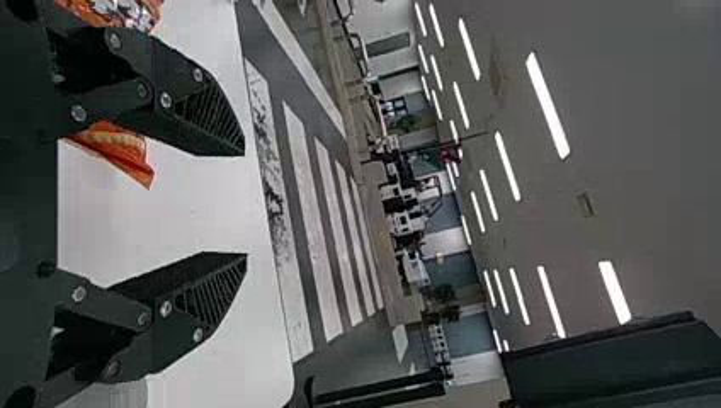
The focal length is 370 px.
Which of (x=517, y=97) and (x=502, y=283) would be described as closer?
(x=517, y=97)

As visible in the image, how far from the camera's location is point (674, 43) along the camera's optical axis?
2.191 m

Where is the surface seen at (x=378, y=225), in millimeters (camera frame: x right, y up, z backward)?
(247, -470, -7593)

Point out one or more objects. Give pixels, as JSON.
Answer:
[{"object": "orange bag", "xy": [119, 153]}]

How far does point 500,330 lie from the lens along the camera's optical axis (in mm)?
12055

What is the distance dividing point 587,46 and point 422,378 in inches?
117.77

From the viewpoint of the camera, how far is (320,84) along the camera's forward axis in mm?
5768

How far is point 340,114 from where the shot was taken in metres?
6.924

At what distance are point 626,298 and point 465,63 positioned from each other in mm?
5709

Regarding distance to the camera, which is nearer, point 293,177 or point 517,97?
point 293,177

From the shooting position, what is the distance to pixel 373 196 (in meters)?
7.809

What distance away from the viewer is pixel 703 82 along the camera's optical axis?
2.058m

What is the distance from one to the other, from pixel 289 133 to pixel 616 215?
10.128 feet

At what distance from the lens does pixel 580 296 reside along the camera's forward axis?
4618mm

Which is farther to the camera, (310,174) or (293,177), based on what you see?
(310,174)

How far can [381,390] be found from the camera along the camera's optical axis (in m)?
2.458

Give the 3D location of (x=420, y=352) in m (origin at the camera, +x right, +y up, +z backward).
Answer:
(1.514, -4.182, -10.230)

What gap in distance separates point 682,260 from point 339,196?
357.1 centimetres
